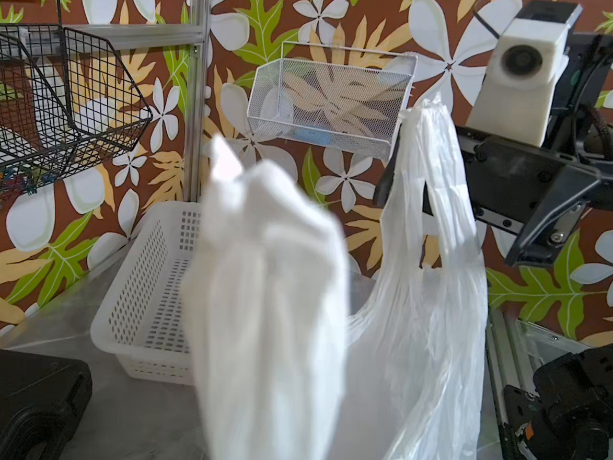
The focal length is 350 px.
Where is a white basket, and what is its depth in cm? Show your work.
Location: (136, 329)
Edges: (140, 378), (147, 213)
Size in the image = √((147 − 140)² + (378 − 213)²) = 165 px
Real size ≈ 26.9 cm
Depth = focal length × real size ÷ size in the image = 350 × 26.9 ÷ 165 = 57.1 cm
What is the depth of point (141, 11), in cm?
61.4
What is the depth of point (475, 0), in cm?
55.3
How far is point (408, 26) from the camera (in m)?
0.605
